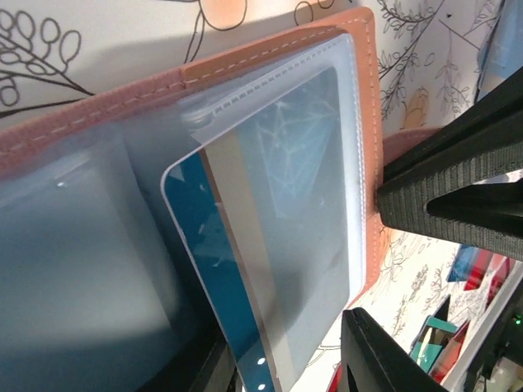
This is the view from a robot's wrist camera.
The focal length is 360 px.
how far is the card holder at 53,214 off the gripper centerline, left or right?
Options: 3.8 cm left | 3.8 cm right
3.8 cm left

